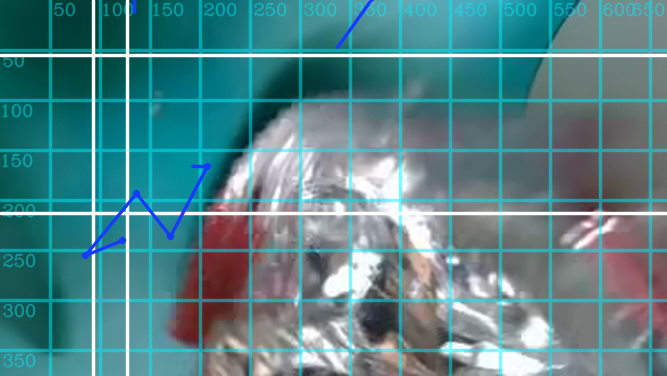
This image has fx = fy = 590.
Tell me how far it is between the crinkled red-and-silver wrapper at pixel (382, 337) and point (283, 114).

roughly 4.0 cm

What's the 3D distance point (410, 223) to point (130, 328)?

roughly 5.4 cm

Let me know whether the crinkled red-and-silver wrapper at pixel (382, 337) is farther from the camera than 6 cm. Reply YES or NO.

YES

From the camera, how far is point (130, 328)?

roughly 10.4 cm

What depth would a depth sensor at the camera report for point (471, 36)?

roughly 9.8 cm

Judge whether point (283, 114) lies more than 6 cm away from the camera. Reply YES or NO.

YES

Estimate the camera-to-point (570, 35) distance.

roughly 10.1 cm

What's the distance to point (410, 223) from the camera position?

roughly 9.6 cm

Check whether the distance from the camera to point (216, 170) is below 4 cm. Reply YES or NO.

NO

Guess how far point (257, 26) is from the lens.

roughly 9.0 cm

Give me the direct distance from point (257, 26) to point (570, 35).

roughly 5.2 cm

